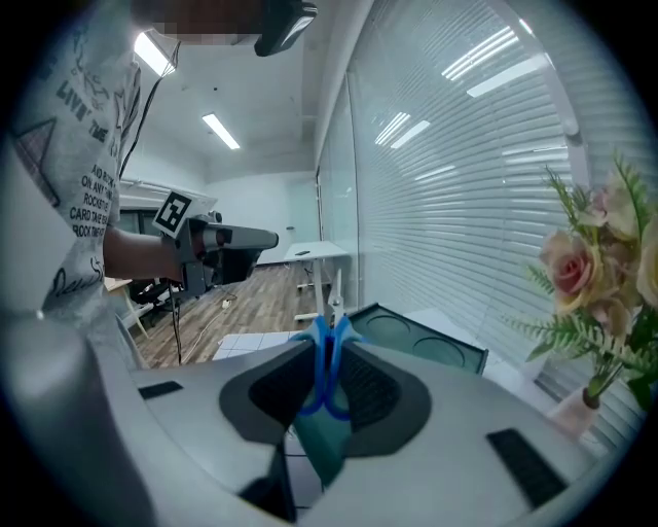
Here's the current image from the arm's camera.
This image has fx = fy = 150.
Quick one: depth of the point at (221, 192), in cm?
362.8 cm
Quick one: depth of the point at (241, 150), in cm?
341.7 cm
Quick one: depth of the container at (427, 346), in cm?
21.8 cm
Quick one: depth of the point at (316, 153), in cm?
321.3 cm
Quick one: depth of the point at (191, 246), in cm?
17.2 cm
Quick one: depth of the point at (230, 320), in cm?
176.2 cm
